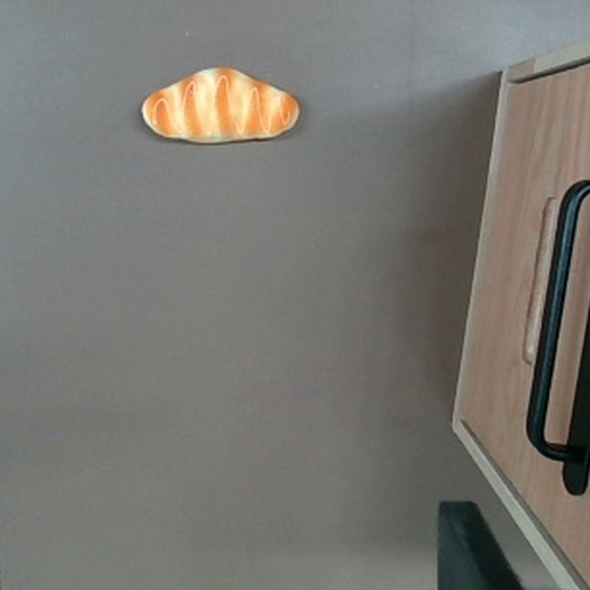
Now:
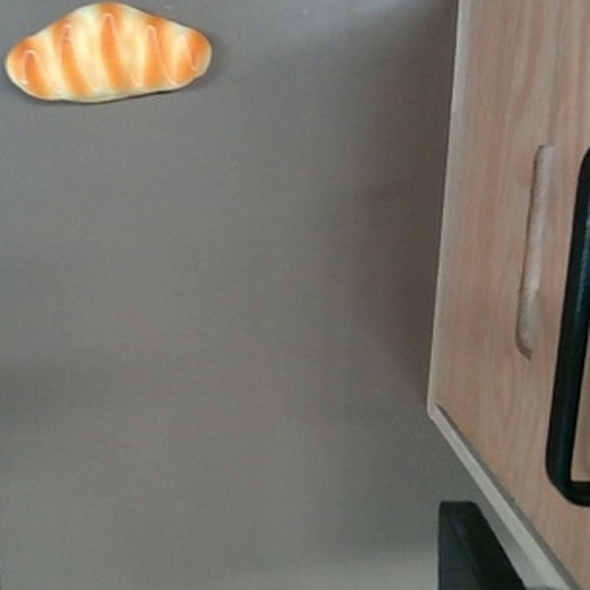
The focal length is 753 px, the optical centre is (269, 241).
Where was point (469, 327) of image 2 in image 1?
[489, 348]
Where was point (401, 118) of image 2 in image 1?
[447, 176]
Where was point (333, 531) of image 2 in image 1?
[364, 524]
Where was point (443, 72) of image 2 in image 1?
[484, 142]
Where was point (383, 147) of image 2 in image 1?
[431, 199]
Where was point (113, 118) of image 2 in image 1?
[218, 157]
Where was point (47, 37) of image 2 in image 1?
[175, 90]
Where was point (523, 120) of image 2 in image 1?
[538, 179]
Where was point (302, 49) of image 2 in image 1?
[371, 115]
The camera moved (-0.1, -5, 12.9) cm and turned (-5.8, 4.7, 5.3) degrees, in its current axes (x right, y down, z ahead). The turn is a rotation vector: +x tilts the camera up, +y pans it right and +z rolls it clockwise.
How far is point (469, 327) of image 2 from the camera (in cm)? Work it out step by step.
Same point in image 1: (489, 348)
Lens distortion: small
With the camera's turn undone = (489, 348) rotated by (5.8, -4.7, -5.3) degrees = (427, 252)
Parallax in y = 252 - 327 = -75 px
Pixels from centre = 252 - 241 = 11 px
Depth = (focal length * move down - pixels from centre * move ahead) / parallax = (753 * (-5) - 11 * 12.9) / (-75) = (-3765 - 141.9) / (-75) = -3906.9 / (-75) = 52.1 cm
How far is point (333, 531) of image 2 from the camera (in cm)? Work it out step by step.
Same point in image 1: (364, 524)
Lens distortion: small
With the camera's turn undone = (364, 524) rotated by (5.8, -4.7, -5.3) degrees = (321, 431)
Parallax in y = 431 - 531 = -100 px
Pixels from centre = 431 - 241 = 190 px
Depth = (focal length * move down - pixels from centre * move ahead) / parallax = (753 * (-5) - 190 * 12.9) / (-100) = (-3765 - 2451) / (-100) = -6216 / (-100) = 62.2 cm
